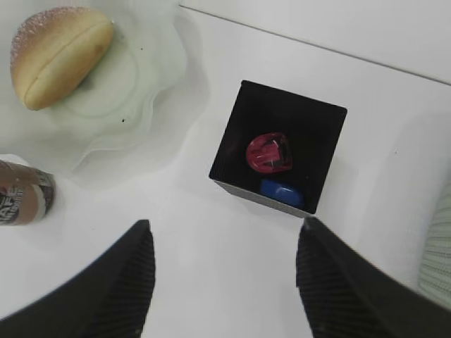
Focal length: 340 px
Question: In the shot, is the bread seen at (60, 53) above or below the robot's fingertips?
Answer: In the shot, the bread seen at (60, 53) is above the robot's fingertips.

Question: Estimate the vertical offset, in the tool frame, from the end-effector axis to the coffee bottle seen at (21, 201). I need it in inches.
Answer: It's 3.6 inches down.

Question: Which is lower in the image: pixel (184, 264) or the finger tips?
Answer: Pixel (184, 264) is lower in the image.

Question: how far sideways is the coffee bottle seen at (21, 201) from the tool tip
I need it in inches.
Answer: That's 6.9 inches left.

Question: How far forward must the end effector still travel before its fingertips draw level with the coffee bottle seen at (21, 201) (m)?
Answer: About 0.169 meters, forward only.

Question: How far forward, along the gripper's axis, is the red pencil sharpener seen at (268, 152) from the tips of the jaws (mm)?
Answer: 170 millimeters forward.

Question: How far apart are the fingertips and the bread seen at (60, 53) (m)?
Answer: I estimate 0.284 meters.

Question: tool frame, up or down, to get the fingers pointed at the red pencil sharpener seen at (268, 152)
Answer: The gripper should go down.

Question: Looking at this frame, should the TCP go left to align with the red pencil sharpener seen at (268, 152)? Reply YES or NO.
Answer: NO.

